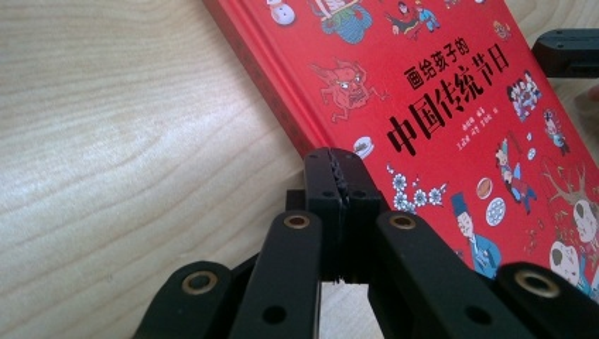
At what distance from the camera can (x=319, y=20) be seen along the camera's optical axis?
11.2cm

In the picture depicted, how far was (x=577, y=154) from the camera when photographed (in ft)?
0.637

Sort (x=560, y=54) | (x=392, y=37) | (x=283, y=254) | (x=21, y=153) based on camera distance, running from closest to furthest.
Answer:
(x=283, y=254) < (x=21, y=153) < (x=392, y=37) < (x=560, y=54)

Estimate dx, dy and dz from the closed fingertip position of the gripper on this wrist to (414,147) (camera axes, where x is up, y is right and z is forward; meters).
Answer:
(0.011, 0.036, 0.011)

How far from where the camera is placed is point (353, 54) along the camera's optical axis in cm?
11.7

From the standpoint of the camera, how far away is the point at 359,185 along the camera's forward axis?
7.8 cm

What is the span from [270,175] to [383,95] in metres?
0.054

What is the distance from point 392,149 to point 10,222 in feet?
0.384

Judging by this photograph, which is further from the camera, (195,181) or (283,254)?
(195,181)

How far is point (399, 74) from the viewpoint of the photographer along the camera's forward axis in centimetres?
12.9

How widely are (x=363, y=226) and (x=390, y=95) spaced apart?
0.068 m

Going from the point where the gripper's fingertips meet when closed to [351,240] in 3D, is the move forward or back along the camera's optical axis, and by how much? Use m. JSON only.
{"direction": "back", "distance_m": 0.037}

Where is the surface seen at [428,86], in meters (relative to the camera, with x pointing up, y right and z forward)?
(0.037, 0.058, 0.138)

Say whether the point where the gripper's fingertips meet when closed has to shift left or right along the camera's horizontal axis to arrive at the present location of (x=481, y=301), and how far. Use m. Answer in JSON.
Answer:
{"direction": "right", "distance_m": 0.019}

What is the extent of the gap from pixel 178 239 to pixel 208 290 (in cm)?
4.3

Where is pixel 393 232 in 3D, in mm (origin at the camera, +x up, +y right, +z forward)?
(-14, 20, 67)

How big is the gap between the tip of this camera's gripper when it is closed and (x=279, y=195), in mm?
19

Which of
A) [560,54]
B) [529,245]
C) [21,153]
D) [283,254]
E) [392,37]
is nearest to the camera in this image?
[283,254]

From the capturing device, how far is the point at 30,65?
87mm

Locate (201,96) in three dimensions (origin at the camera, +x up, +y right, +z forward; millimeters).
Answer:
(25, -34, 107)

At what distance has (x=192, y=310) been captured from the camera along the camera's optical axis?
0.172 feet

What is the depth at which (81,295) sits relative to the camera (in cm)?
8.1

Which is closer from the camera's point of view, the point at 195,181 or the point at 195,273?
the point at 195,273

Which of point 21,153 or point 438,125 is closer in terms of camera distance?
point 21,153

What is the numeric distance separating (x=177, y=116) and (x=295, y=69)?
1.67 inches

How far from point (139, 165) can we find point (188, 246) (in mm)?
29

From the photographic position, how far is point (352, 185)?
7.8 centimetres
